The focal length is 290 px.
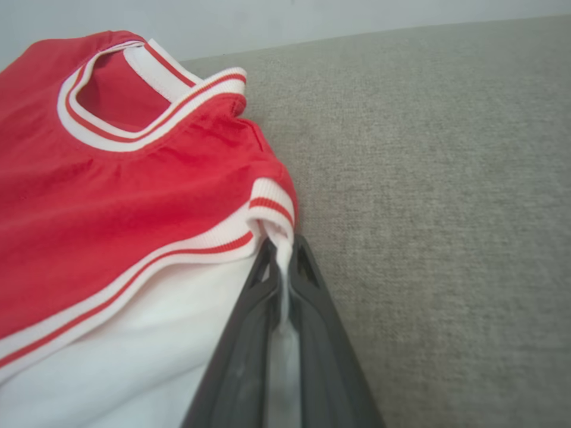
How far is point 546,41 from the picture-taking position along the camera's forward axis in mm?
167

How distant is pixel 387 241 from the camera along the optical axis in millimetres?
97

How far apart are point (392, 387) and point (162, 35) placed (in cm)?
48.9

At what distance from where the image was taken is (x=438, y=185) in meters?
0.108

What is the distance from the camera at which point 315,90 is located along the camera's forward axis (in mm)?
175

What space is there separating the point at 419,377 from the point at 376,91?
0.461 ft

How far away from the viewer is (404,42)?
20.2cm

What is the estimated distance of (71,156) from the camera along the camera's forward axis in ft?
0.487

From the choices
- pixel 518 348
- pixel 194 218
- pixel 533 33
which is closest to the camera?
pixel 518 348

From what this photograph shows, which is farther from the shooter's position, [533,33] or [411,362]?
[533,33]

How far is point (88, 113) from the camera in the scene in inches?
6.52

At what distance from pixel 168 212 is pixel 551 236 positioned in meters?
0.133

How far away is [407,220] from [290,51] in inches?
7.38

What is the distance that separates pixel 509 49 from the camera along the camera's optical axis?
0.167m

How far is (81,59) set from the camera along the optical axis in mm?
204

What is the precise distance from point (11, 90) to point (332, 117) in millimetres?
199

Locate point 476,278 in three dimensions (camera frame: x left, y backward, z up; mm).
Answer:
(-56, -83, -19)

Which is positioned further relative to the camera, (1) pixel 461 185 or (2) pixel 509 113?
(2) pixel 509 113

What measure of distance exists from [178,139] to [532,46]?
0.203 metres

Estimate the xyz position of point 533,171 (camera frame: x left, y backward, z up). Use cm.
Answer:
(-9.0, -10.3, 1.6)

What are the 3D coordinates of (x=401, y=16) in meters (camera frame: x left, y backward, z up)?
(-0.136, -0.350, 0.230)

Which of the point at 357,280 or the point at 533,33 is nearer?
the point at 357,280

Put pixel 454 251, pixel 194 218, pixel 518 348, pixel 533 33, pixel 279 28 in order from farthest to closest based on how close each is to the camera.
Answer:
pixel 279 28
pixel 533 33
pixel 194 218
pixel 454 251
pixel 518 348
